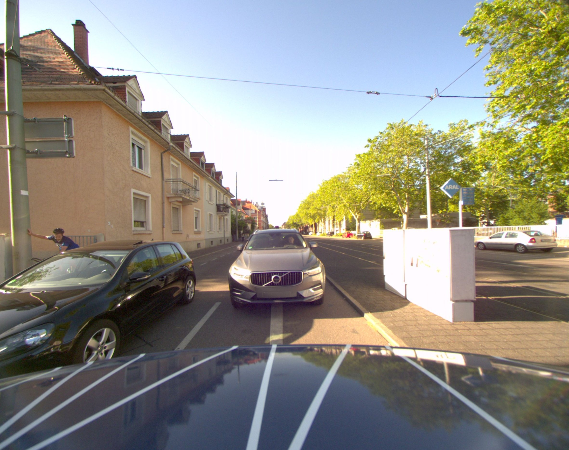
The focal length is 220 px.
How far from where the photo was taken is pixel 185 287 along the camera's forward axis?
4699 mm

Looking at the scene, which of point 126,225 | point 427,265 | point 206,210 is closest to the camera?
point 427,265

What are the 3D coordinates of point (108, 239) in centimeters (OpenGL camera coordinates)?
(-762, -65, -911)

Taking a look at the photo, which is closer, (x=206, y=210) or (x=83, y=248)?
(x=83, y=248)

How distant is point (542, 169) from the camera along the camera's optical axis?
14.3 meters

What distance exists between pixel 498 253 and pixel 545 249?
2.07 m

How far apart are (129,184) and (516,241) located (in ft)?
75.6

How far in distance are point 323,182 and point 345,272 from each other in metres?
55.0

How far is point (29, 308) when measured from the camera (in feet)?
7.56

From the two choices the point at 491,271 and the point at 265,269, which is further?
the point at 491,271

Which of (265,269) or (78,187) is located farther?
(78,187)

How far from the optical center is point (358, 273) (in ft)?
26.1

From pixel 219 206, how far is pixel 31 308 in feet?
82.5

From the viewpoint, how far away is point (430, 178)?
27.9m

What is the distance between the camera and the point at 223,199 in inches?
1163

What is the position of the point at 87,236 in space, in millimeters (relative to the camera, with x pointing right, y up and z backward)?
(-8300, -505, -8872)

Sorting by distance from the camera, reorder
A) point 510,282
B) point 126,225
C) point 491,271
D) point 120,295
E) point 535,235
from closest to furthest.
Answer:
point 120,295 → point 510,282 → point 491,271 → point 126,225 → point 535,235

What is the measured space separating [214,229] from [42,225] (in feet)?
54.2

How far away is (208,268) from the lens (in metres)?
10.8

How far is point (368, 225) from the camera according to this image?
5052 cm

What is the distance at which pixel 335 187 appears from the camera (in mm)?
46153

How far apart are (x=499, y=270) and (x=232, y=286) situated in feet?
31.0

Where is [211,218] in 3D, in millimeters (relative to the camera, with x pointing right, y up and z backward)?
(-8342, 673, -24792)
